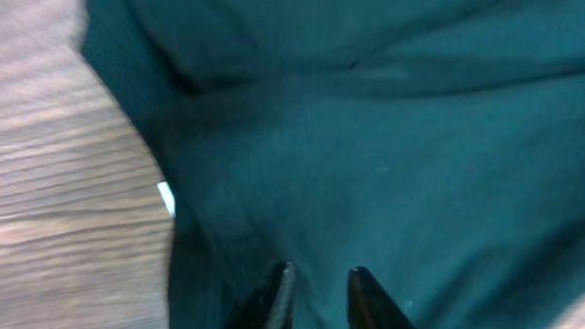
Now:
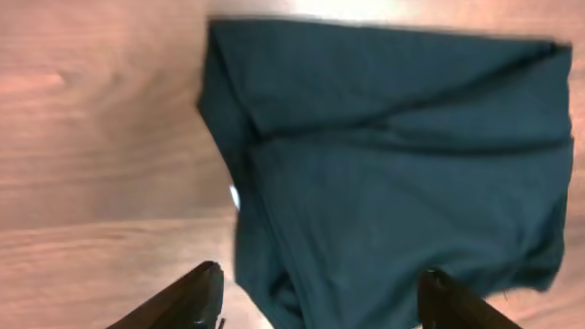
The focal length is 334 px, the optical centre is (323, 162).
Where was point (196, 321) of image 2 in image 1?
on the gripper
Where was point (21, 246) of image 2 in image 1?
out of view
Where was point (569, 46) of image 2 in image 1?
out of view
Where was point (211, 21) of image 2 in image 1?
out of view
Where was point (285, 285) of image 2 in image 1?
out of view
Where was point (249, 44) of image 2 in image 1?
out of view
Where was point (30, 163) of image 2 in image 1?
out of view
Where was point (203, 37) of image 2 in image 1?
out of view
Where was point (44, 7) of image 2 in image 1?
out of view
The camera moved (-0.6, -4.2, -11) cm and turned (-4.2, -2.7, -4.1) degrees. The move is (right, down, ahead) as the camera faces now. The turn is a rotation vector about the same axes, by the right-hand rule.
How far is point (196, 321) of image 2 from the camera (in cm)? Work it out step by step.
Same point in image 1: it moves with the camera, so can't triangulate
Depth ≈ 8.2 cm
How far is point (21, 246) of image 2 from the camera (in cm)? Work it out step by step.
Same point in image 1: out of view, so can't triangulate
Depth ≈ 27.0 cm
